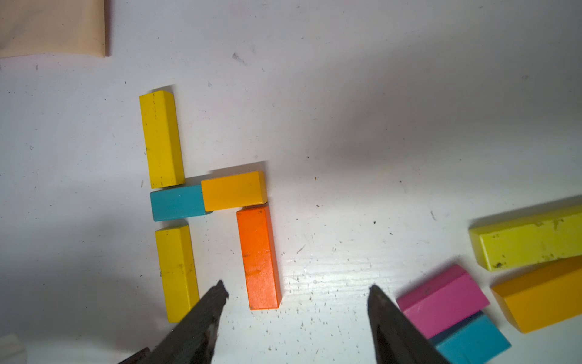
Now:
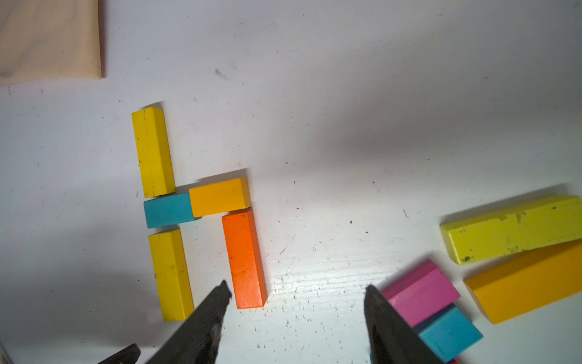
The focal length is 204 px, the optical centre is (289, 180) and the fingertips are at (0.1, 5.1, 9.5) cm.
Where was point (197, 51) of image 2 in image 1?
[213, 32]
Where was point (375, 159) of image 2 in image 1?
[403, 157]
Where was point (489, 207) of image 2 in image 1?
[524, 212]
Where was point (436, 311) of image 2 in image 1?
[463, 318]
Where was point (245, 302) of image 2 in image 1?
[259, 303]
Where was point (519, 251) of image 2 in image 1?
[554, 258]
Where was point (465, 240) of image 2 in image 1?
[497, 246]
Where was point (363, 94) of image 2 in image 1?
[392, 88]
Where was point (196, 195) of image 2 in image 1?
[208, 187]
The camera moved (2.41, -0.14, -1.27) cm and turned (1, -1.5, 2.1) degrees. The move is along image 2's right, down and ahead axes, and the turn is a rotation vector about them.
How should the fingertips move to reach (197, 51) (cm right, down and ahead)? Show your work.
Same point in image 1: (213, 32)
Lens distortion: small
Without the rotation = (213, 32) rotated by (-1, 1.5, -2.1) degrees = (215, 41)
Parallax in x = 215 - 197 = 18 px
Pixels from centre = 215 - 289 = -74 px
Depth = (focal length * move right - pixels from centre * move ahead) / parallax = (204 * 2.41 - (-74) * (-1.27)) / 18 = (491.64 - 93.98) / 18 = 397.66 / 18 = 22.1 cm
Right of the camera ≈ -10.0 cm
Down from the camera ≈ -13.1 cm
Offset = (right, down, depth) - fingertips = (-10.0, -13.1, 22.1) - (0.1, 5.1, 9.5) = (-10.1, -18.2, 12.6) cm
Is that point where the fingertips would close? no
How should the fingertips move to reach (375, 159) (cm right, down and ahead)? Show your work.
Same point in image 1: (403, 157)
Lens distortion: small
Without the rotation = (403, 157) rotated by (-1, 1.5, -2.1) degrees = (409, 156)
Parallax in x = 409 - 375 = 34 px
Pixels from centre = 409 - 289 = 120 px
Depth = (focal length * move right - pixels from centre * move ahead) / parallax = (204 * 2.41 - 120 * (-1.27)) / 34 = (491.64 - (-152.4)) / 34 = 644.04 / 34 = 18.9 cm
Right of the camera = (x - centre x) * depth / focal length = (375 - 289) * 18.9 / 204 = 8.0 cm
Down from the camera = (y - centre y) * depth / focal length = (159 - 180) * 18.9 / 204 = -1.9 cm
Offset = (right, down, depth) - fingertips = (8.0, -1.9, 18.9) - (0.1, 5.1, 9.5) = (7.9, -7.0, 9.4) cm
Is that point where the fingertips would close? no
